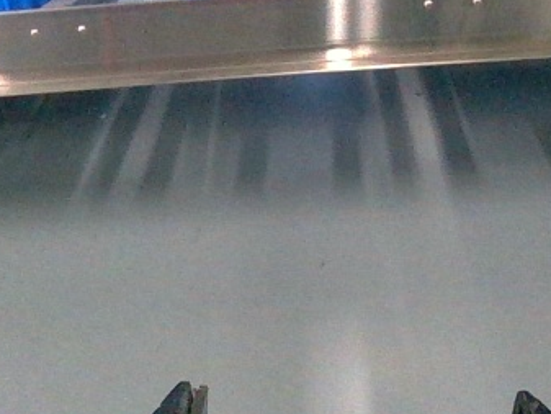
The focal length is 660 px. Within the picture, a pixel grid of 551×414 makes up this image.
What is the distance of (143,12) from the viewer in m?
0.794

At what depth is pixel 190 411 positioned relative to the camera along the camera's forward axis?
90 millimetres

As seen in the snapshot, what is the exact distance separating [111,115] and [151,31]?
61.6 centimetres

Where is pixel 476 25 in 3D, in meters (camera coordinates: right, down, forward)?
(0.243, -0.219, 0.799)

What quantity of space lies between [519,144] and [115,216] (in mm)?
714

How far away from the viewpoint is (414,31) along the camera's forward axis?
31.72 inches

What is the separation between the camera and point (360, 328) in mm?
871

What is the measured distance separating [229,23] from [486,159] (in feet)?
1.824

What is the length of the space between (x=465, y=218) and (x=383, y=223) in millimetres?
128

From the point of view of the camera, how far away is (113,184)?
3.930 feet

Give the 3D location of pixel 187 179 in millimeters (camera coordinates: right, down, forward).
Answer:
(-156, -48, 1186)

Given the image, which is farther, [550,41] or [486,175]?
[486,175]

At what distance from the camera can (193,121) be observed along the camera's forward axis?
53.02 inches

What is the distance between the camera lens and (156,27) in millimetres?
818

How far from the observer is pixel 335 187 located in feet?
3.685

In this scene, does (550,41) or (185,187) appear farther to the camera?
(185,187)

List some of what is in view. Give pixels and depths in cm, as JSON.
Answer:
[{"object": "steel rail", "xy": [262, 22], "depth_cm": 80.5}]

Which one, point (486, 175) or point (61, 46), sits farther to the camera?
point (486, 175)
